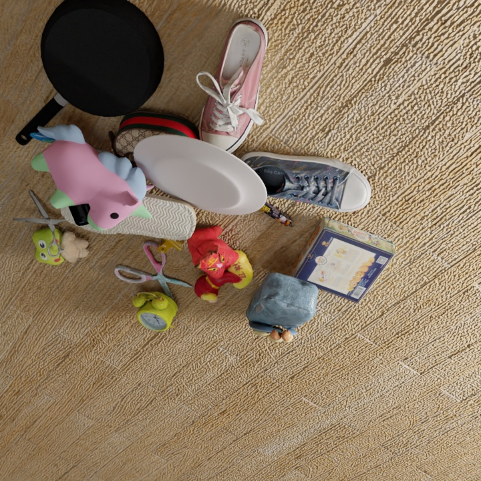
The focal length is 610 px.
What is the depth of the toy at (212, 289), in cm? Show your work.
Edges: (198, 296), (248, 258)
Actual span across the line of sight: about 12.7 cm
Apparent span = sqrt((248 - 198)^2 + (296 - 258)^2) = 63 px
Depth = focal length * actual span / apparent span = 610 * 12.7 / 63 = 123.0 cm
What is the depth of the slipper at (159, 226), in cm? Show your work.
Edges: (59, 211), (197, 222)
Actual span across the line of sight: about 26.4 cm
Apparent span = sqrt((197 - 59)^2 + (222 - 211)^2) = 138 px
Depth = focal length * actual span / apparent span = 610 * 26.4 / 138 = 116.7 cm
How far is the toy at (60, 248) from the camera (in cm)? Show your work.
Edges: (33, 243), (89, 251)
Actual span across the line of sight: about 11.7 cm
Apparent span = sqrt((89 - 33)^2 + (251 - 243)^2) = 57 px
Depth = focal length * actual span / apparent span = 610 * 11.7 / 57 = 125.2 cm
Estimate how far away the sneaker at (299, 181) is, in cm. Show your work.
Edges: (242, 160), (371, 188)
Actual span across the line of sight: about 22.4 cm
Apparent span = sqrt((371 - 242)^2 + (188 - 160)^2) = 132 px
Depth = focal length * actual span / apparent span = 610 * 22.4 / 132 = 103.5 cm
